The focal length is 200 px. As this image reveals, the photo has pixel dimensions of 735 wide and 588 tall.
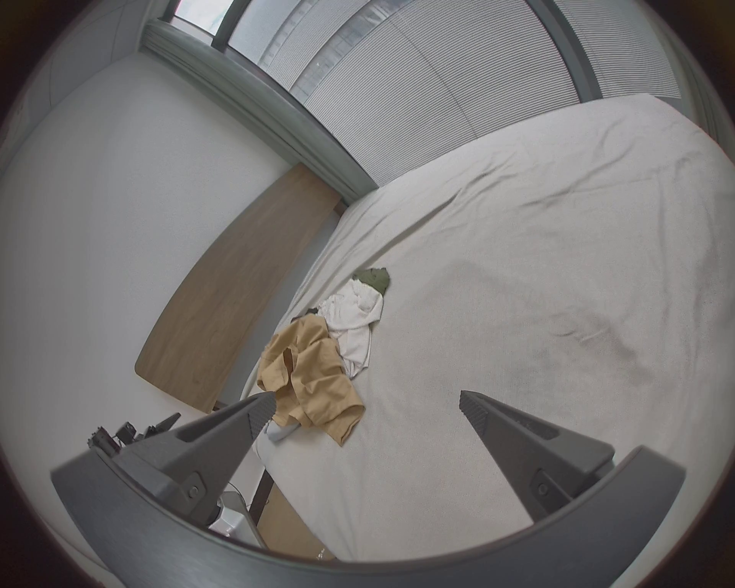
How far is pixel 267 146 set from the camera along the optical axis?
1086 millimetres

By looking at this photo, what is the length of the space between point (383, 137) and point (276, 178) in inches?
28.43

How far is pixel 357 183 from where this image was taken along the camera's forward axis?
3.941 ft

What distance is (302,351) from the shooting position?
1.388 feet

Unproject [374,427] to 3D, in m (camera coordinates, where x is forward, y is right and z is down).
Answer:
(0.309, 0.015, 0.233)

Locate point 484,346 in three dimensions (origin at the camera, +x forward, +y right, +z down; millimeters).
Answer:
(268, 179, 79)

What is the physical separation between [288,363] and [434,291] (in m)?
0.35

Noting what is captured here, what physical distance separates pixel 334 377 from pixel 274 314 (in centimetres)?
68.7

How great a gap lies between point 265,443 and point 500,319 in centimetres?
68.6

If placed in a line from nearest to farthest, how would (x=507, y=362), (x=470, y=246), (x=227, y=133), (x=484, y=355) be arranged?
1. (x=507, y=362)
2. (x=484, y=355)
3. (x=470, y=246)
4. (x=227, y=133)

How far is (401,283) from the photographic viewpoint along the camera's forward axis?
1.598 feet

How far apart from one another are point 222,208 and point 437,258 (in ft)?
3.57

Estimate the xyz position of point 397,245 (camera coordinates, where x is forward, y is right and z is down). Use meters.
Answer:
(0.601, 0.098, -0.150)

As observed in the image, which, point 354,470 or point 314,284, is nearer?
point 354,470

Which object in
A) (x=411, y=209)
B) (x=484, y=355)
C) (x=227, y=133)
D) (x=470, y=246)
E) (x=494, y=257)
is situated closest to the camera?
(x=484, y=355)

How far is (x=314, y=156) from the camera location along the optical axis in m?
1.08

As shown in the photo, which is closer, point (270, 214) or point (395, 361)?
point (395, 361)

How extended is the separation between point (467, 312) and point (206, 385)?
3.290 feet

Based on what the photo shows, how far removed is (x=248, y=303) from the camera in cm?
85.8

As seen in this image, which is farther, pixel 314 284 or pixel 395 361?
pixel 314 284

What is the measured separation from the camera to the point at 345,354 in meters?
0.43

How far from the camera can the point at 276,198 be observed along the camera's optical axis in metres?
1.02

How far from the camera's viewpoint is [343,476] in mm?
277
